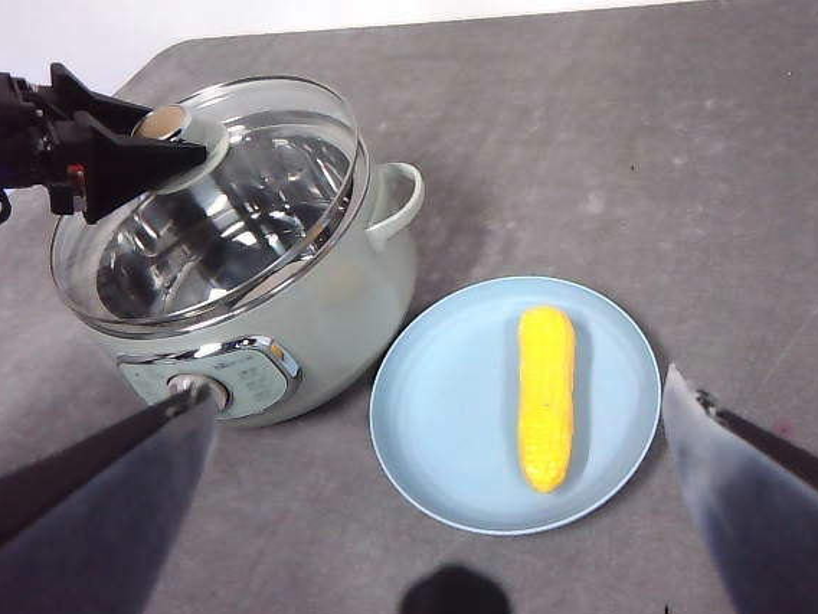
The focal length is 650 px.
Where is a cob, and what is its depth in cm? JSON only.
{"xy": [547, 395], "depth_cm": 41.5}
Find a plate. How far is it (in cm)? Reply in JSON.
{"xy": [448, 423], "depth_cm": 45.6}
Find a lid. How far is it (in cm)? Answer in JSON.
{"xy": [262, 206], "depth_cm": 55.9}
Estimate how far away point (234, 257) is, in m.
0.559
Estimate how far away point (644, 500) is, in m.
0.392
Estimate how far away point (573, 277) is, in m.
0.522
